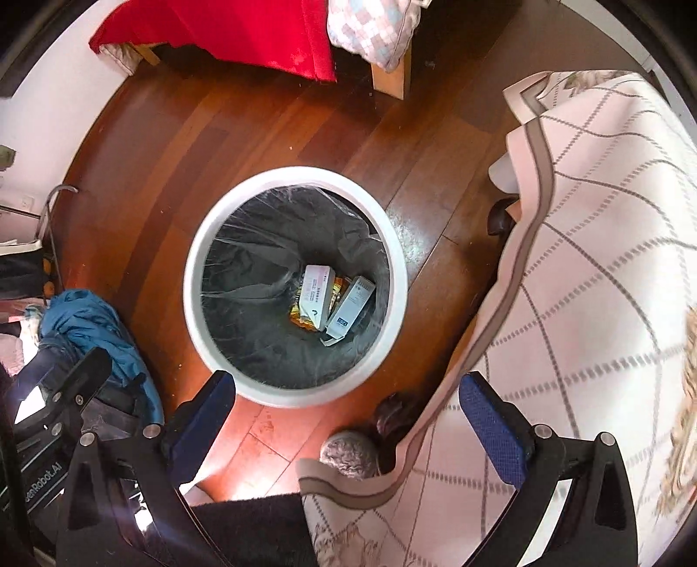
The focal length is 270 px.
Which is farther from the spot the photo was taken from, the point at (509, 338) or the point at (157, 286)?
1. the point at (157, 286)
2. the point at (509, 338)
1
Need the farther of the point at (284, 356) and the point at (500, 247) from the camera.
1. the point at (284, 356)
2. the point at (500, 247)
2
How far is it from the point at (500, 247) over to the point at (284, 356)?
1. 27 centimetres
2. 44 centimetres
2
